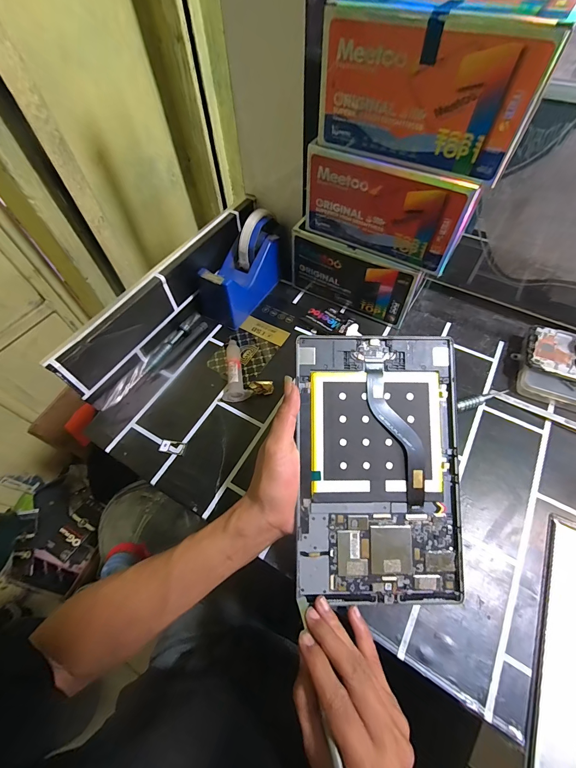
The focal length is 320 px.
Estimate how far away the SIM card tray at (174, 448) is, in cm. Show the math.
Edge pixels: (159, 445), (184, 450)
Physical span parallel to the image plane ≈ 2.9 cm
Span in pixels = √((184 − 159)² + (450 − 445)²) = 25 px
Depth = focal length × physical span ÷ span in pixels = 320 × 2.9 ÷ 25 = 37.1 cm
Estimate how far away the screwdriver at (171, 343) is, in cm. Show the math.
Edge pixels: (200, 314), (142, 371)
Physical span parallel to the image plane ≈ 11.0 cm
Span in pixels = √((200 − 142)² + (371 − 314)²) = 81 px
Depth = focal length × physical span ÷ span in pixels = 320 × 11.0 ÷ 81 = 43.5 cm
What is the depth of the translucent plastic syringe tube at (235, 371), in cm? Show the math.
Edge pixels: (235, 340), (230, 403)
Physical span parallel to the image plane ≈ 8.2 cm
Span in pixels = √((235 − 230)² + (403 − 340)²) = 63 px
Depth = focal length × physical span ÷ span in pixels = 320 × 8.2 ÷ 63 = 41.7 cm
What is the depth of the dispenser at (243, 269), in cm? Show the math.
Edge pixels: (276, 234), (204, 314)
Physical span parallel to the image plane ≈ 15.2 cm
Span in pixels = √((276 − 204)² + (314 − 234)²) = 108 px
Depth = focal length × physical span ÷ span in pixels = 320 × 15.2 ÷ 108 = 45.0 cm
